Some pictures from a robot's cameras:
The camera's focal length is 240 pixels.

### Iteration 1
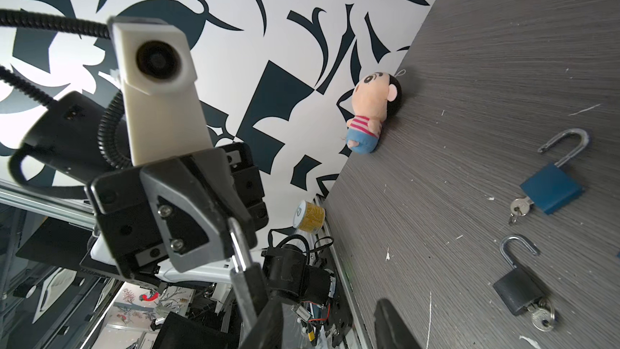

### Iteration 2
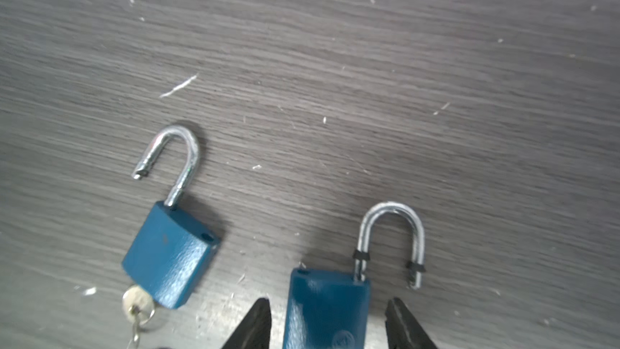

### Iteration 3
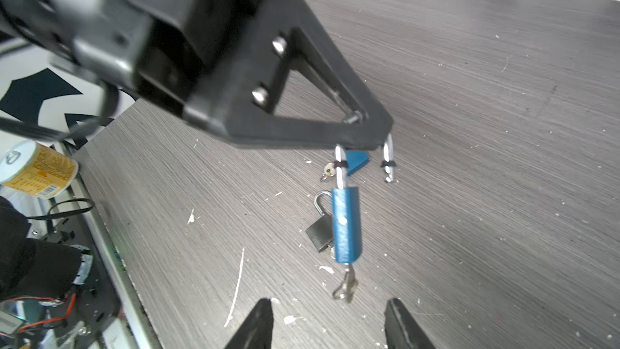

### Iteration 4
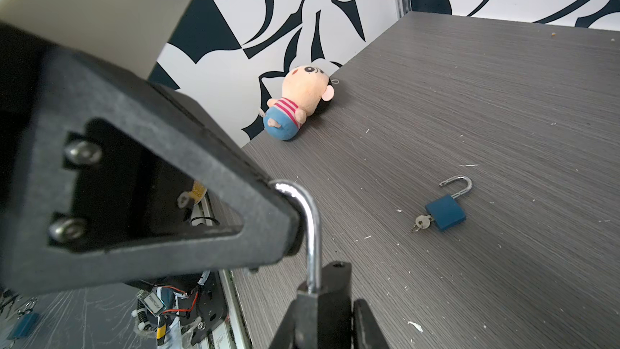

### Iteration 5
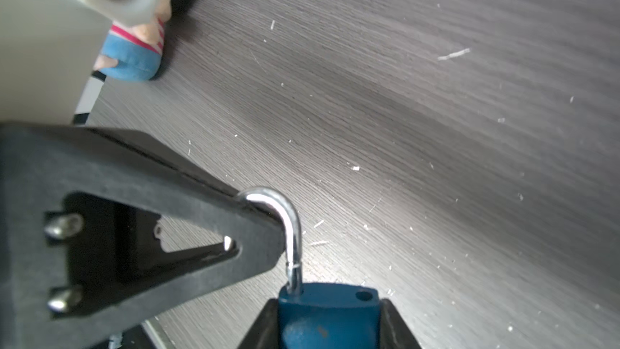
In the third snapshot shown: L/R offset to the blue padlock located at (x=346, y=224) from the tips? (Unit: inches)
0.4 inches to the right
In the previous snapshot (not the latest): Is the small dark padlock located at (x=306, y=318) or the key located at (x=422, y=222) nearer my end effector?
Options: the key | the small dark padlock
the small dark padlock
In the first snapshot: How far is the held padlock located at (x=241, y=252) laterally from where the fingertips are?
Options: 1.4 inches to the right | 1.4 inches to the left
1.4 inches to the left
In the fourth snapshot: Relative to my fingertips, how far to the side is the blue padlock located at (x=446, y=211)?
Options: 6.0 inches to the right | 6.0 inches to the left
6.0 inches to the right
